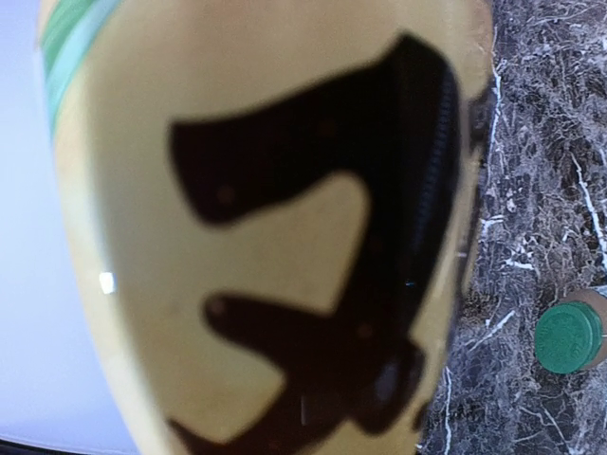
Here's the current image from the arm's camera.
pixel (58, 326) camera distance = 0.475 metres.
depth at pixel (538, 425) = 0.239 metres.
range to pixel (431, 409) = 0.395 metres.
